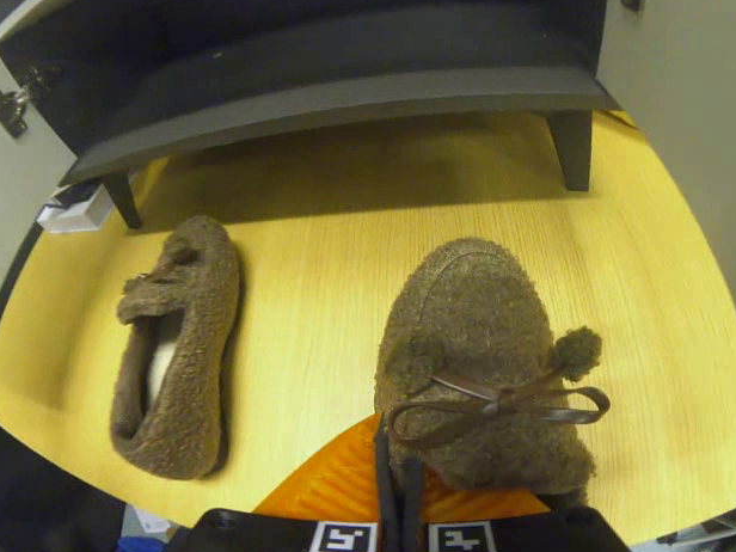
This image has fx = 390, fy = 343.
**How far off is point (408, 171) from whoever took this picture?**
Approximately 0.337 metres.

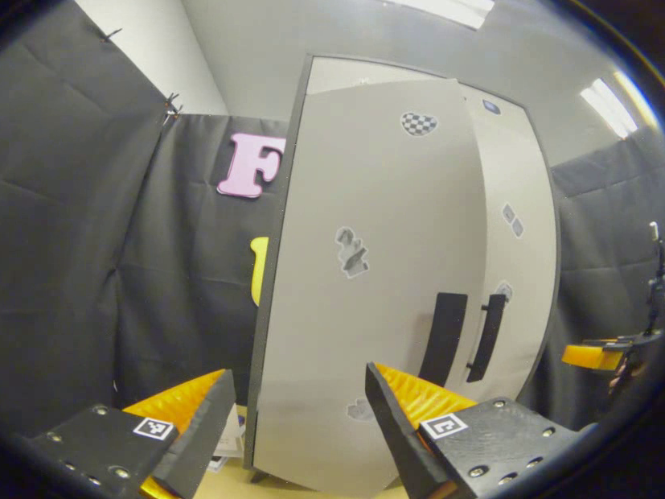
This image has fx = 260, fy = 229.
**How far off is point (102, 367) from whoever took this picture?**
Approximately 0.556 metres.

